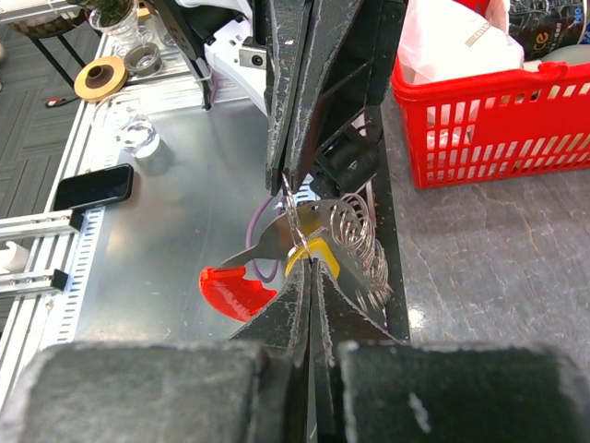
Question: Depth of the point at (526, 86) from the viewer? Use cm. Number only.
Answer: 37.3

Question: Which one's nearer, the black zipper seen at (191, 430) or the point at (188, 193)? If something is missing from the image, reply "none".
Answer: none

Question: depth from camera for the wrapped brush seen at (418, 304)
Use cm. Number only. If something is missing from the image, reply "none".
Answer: none

